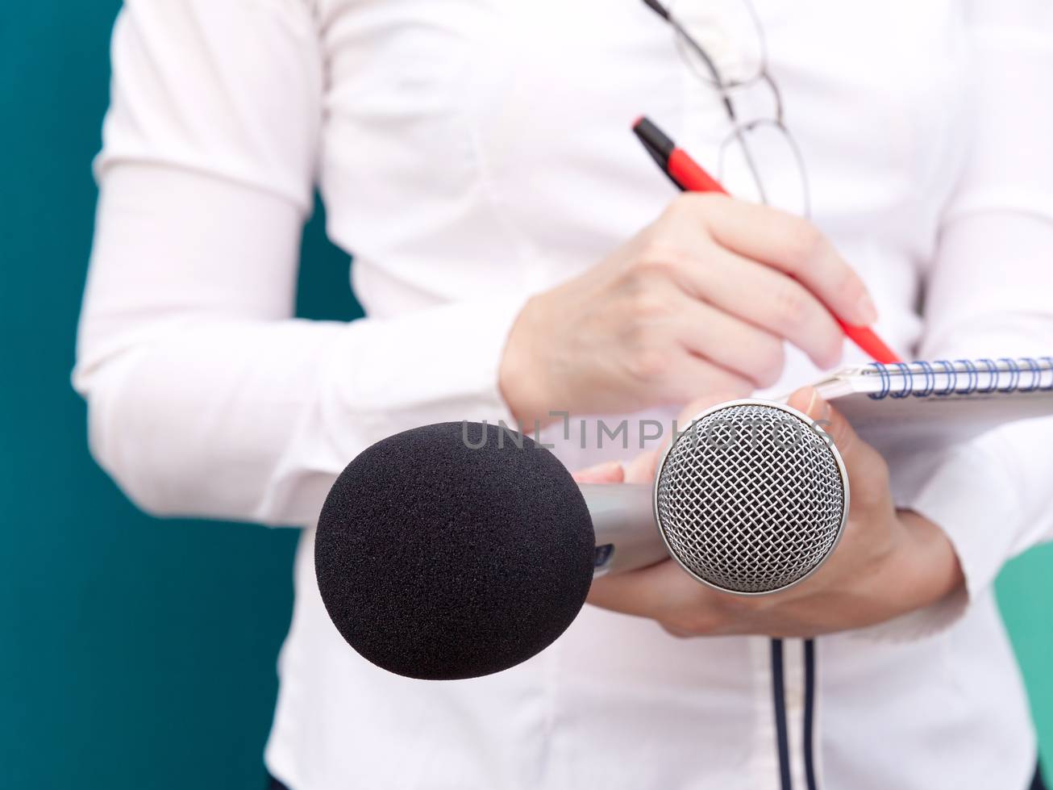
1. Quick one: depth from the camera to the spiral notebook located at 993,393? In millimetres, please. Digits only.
474
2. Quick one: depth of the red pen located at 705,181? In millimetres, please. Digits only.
632
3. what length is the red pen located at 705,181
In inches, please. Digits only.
6.1
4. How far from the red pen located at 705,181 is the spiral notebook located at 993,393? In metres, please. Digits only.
0.207
